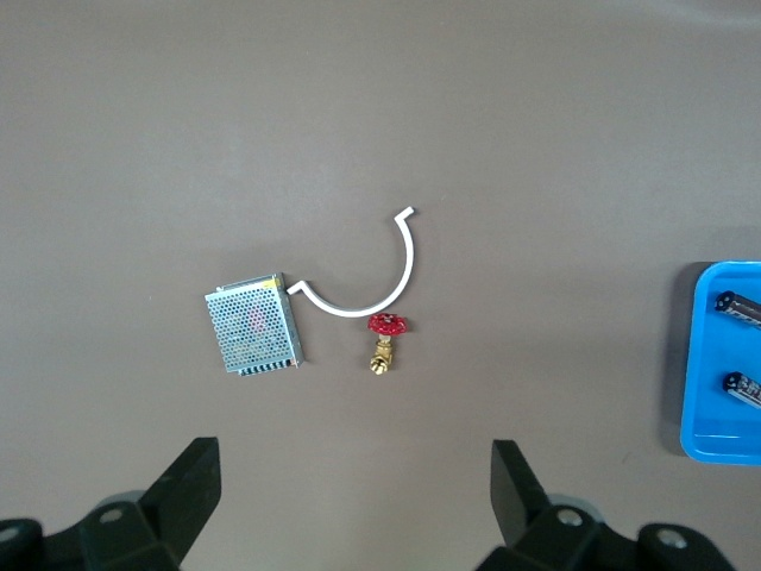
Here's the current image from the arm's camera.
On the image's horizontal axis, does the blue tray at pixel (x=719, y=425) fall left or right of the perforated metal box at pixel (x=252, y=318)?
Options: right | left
right
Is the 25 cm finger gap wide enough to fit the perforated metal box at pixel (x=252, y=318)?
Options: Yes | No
Yes
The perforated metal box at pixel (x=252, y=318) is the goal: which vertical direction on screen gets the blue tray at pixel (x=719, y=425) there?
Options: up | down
up
